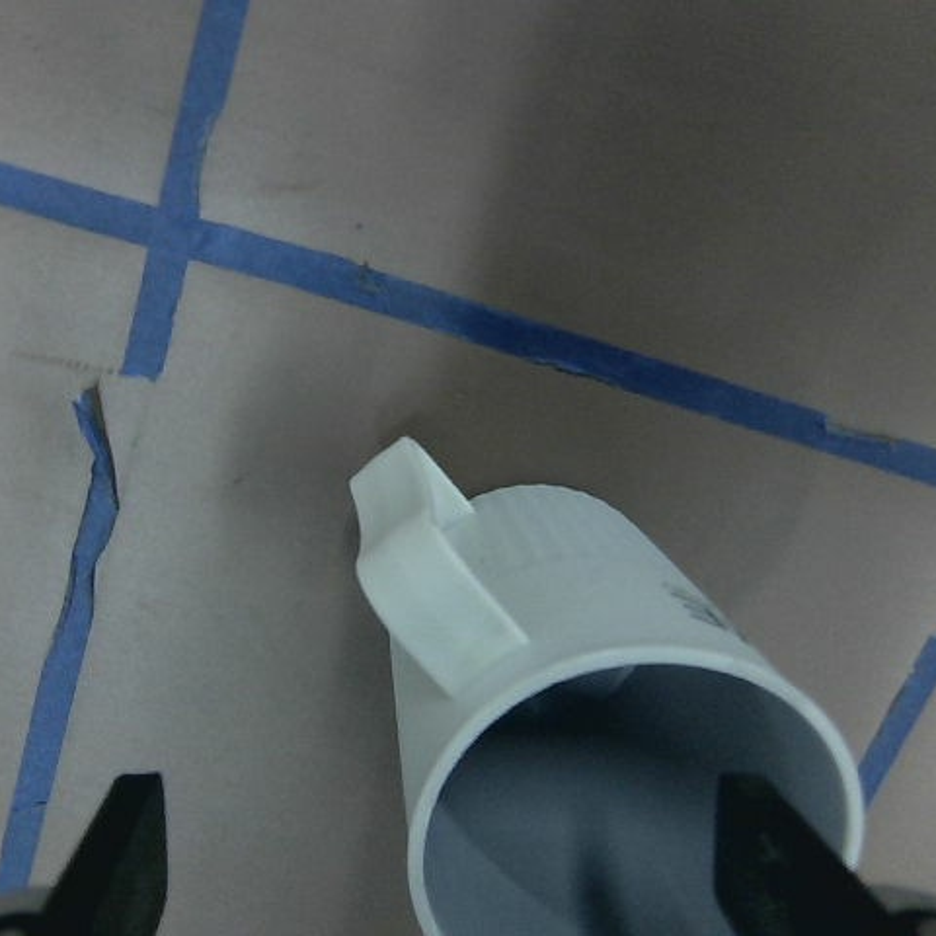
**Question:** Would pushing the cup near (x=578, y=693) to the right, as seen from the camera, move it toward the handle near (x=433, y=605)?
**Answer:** no

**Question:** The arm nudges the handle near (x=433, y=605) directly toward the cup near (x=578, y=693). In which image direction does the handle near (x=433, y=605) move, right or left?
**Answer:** right

